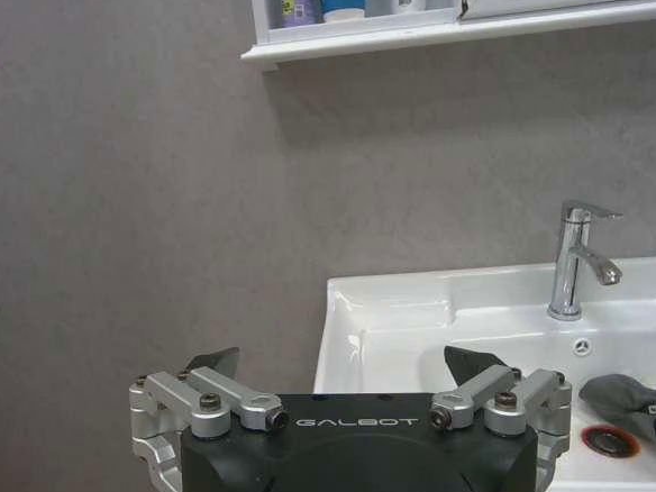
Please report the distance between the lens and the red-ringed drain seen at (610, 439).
635 mm.

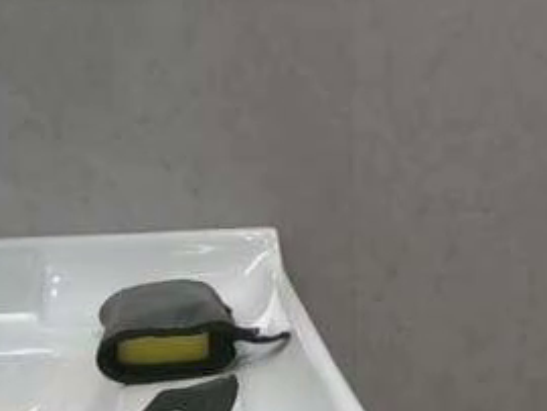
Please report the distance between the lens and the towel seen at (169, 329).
590 mm.

